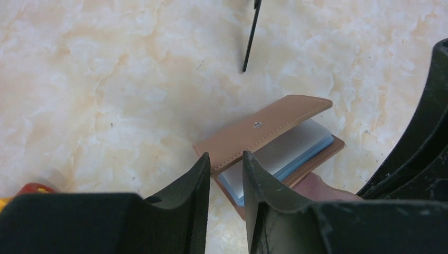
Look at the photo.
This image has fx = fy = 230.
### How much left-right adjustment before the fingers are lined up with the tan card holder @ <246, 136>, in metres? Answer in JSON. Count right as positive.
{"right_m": 0.015}

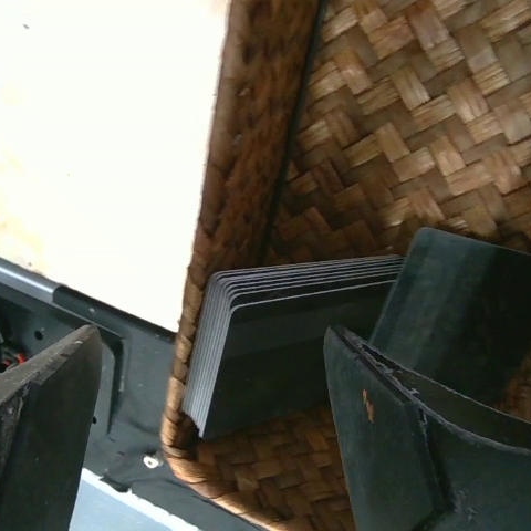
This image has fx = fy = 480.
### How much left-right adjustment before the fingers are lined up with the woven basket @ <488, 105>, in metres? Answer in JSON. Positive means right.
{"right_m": 0.090}

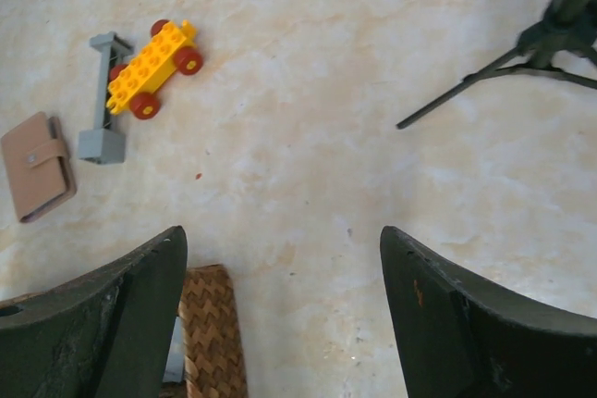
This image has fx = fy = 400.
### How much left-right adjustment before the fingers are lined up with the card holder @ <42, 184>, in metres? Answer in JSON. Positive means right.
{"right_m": -0.267}

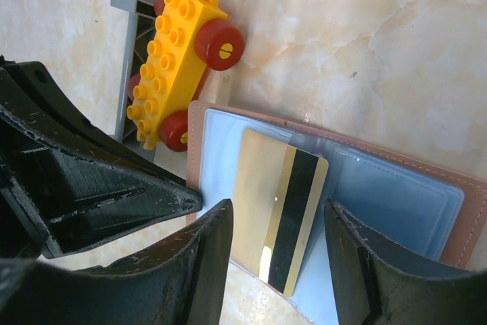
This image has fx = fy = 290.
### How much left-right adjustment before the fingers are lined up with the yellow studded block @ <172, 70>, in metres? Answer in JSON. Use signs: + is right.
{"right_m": -0.065}

